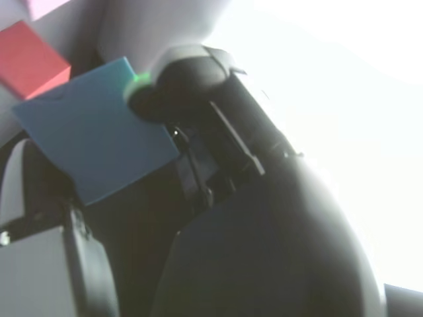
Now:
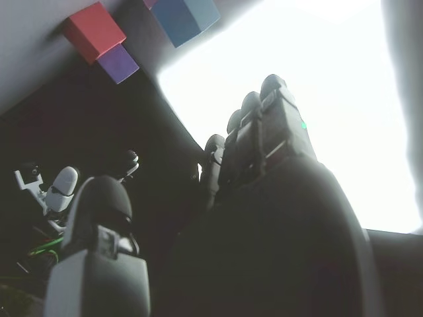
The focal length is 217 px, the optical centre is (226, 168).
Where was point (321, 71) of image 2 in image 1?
[373, 88]
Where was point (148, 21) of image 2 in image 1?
[123, 40]
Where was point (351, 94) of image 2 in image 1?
out of view
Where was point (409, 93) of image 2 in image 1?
out of view
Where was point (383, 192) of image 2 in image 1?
out of view
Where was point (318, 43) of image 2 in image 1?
[367, 44]
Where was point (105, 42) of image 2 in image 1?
[34, 81]
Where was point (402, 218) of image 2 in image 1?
out of view
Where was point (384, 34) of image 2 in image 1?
out of view
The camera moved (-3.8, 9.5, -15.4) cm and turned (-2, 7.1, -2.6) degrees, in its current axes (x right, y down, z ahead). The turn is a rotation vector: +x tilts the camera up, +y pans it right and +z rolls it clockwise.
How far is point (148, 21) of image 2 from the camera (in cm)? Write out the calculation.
Same point in image 1: (123, 40)
Lens distortion: small
Corrected for the turn = (123, 40) rotated by (2, -7.1, 2.6) degrees = (92, 14)
Parallax in x = 92 - 148 = -56 px
Pixels from centre = 92 - 226 = -134 px
Depth = (focal length × move right - pixels from centre × move ahead) / parallax = (217 × (-3.8) - (-134) × (-15.4)) / (-56) = (-824.6 - 2063.6) / (-56) = -2888.2 / (-56) = 51.6 cm
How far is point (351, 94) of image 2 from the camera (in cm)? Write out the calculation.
Same point in image 1: out of view, so can't triangulate
Depth ≈ 44.5 cm
